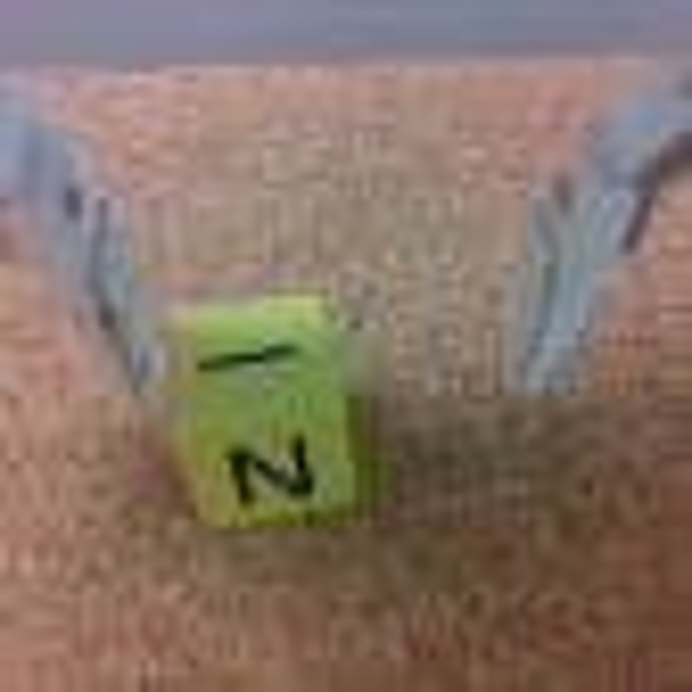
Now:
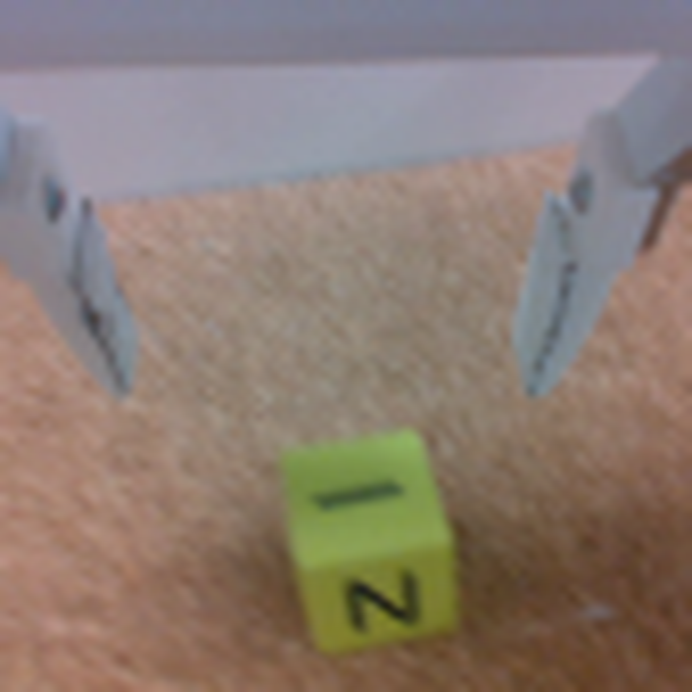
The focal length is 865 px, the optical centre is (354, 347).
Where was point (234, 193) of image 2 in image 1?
[170, 74]
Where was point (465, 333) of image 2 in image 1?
[402, 213]
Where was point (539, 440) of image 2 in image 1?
[469, 319]
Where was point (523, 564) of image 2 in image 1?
[438, 441]
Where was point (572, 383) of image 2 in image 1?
[511, 261]
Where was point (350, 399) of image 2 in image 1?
[271, 278]
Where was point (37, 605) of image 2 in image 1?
out of view
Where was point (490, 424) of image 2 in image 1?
[418, 302]
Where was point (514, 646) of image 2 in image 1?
[419, 523]
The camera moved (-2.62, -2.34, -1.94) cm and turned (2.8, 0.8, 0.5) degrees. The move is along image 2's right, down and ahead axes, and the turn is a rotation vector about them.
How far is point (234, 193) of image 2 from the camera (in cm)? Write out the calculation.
Same point in image 1: (170, 74)
Lens distortion: small
Without the rotation = (170, 74) rotated by (-2.8, -0.8, -0.5) degrees = (158, 121)
Shift in x = 158 - 234 = -76 px
Pixels from centre = 158 - 354 = -196 px
Depth = (focal length · move right - pixels from centre · move ahead) / shift = (865 · (-2.62) - (-196) · (-1.94)) / (-76) = (-2266.3 - 380.24) / (-76) = -2646.54 / (-76) = 34.8 cm
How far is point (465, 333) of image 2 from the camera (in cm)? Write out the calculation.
Same point in image 1: (402, 213)
Lens distortion: small
Without the rotation = (402, 213) rotated by (-2.8, -0.8, -0.5) degrees = (389, 256)
Shift in y = 256 - 333 = -77 px
Pixels from centre = 256 - 347 = -91 px
Depth = (focal length · move down - pixels from centre · move ahead) / shift = (865 · (-2.34) - (-91) · (-1.94)) / (-77) = (-2024.1 - 176.54) / (-77) = -2200.64 / (-77) = 28.6 cm
